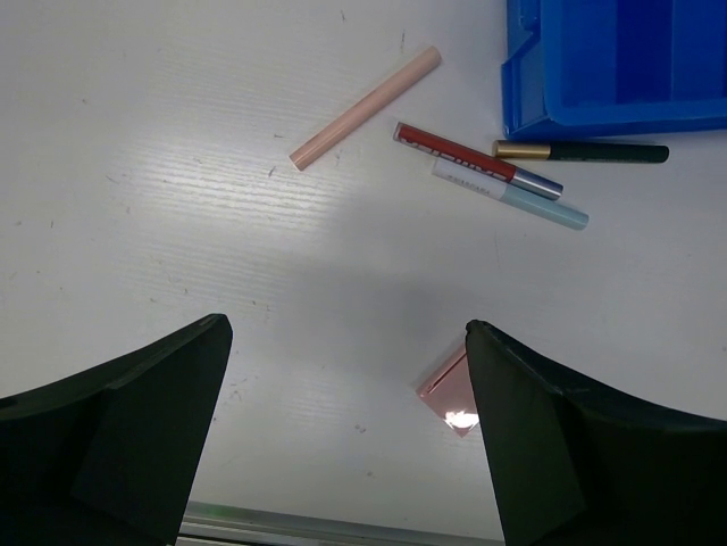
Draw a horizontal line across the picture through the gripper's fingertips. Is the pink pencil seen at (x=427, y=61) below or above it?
above
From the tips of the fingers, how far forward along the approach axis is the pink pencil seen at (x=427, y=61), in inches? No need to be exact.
9 in
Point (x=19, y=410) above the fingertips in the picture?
no
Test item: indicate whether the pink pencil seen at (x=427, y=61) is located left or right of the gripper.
right
